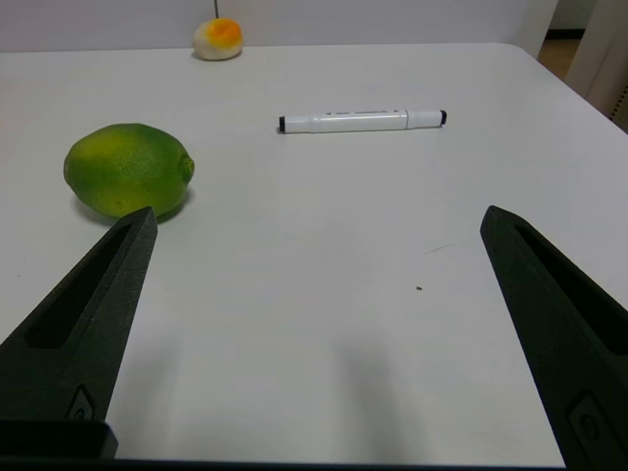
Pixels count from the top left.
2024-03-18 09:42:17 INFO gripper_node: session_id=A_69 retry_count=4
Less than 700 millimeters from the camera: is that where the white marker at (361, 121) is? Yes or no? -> yes
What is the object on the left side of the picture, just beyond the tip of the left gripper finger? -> A green lime
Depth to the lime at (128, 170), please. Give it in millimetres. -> 260
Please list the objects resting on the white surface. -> A green lime, a white marker, and a small white-and-orange rounded object
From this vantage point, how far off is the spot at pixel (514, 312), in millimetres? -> 106
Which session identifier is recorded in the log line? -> A_69
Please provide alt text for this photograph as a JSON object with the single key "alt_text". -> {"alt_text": "View between two dark gripper fingers of a white tabletop holding a green lime, a white marker, and a small rounded white-and-orange object."}
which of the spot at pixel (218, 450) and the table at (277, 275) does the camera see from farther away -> table at (277, 275)
